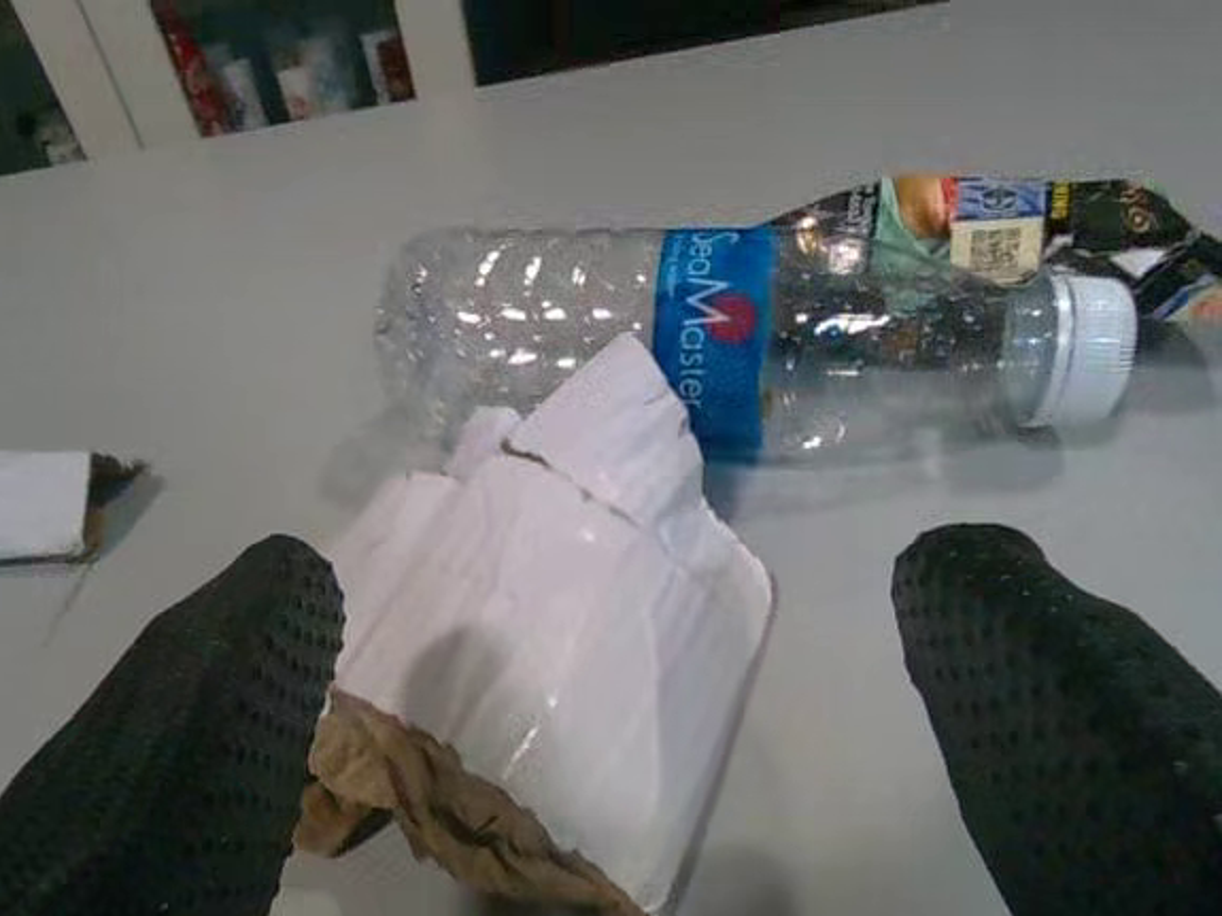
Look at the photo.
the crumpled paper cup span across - 8.4 cm
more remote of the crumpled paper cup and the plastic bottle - The plastic bottle
